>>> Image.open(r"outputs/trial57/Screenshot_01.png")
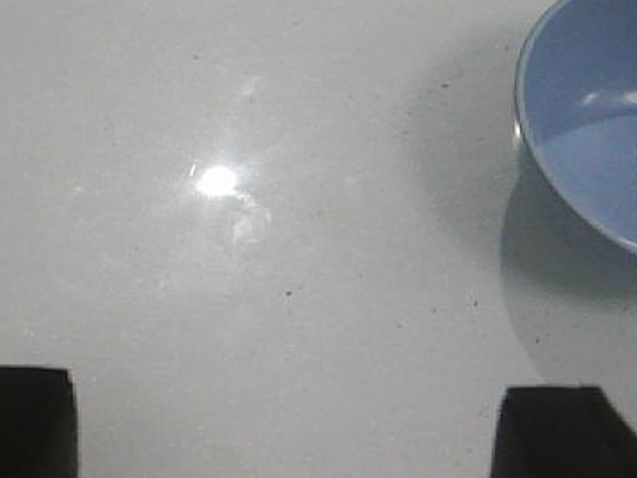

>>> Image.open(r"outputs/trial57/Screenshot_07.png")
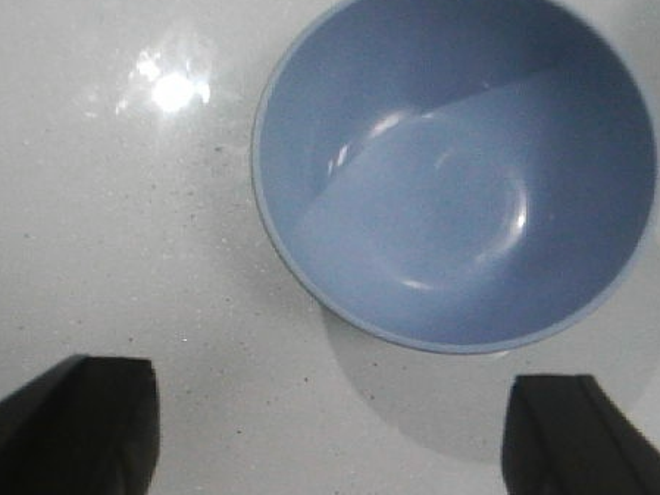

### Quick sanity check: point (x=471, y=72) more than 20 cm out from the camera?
Yep.

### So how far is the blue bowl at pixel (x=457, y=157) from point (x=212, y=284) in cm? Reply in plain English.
Straight line: 11.2 cm.

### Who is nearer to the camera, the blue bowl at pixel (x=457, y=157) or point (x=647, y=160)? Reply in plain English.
Looks like point (x=647, y=160).

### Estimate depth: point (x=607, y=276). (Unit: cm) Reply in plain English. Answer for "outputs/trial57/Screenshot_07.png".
22.8 cm.

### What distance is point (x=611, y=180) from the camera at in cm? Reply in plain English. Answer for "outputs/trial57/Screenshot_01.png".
Around 36.4 cm.

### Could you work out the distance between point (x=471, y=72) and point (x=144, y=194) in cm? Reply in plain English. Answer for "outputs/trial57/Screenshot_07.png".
It comes to 14.0 cm.

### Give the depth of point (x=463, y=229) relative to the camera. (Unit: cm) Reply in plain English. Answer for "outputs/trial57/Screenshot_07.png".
It's about 28.9 cm away.

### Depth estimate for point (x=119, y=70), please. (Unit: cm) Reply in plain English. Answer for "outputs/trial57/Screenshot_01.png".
37.3 cm.

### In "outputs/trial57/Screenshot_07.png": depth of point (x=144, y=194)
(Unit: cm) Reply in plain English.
Depth: 29.7 cm.

